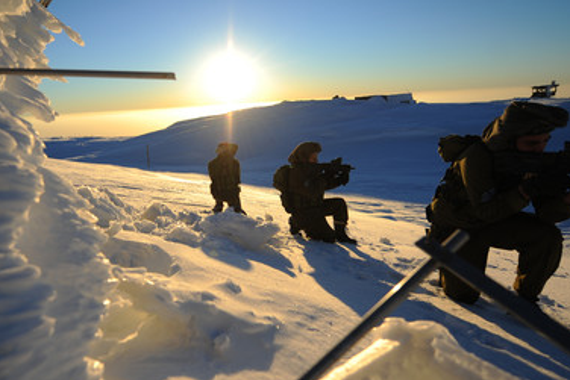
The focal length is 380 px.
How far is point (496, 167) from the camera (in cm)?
221.1
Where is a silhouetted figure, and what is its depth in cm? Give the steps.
Location: (504, 202)
Edges: (478, 299), (520, 102)
Apparent size = sqrt((520 - 478)**2 + (299 - 102)**2) = 201 px
Actual size ~ 118.0 cm
Depth = focal length * actual size / apparent size = 380 * 118.0 / 201 = 223.1 cm
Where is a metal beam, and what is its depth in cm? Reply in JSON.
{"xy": [67, 73], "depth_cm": 135.2}
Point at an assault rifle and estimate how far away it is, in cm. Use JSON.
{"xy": [563, 171], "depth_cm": 208.2}
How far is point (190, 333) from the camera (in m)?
1.562
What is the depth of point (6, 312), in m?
1.007
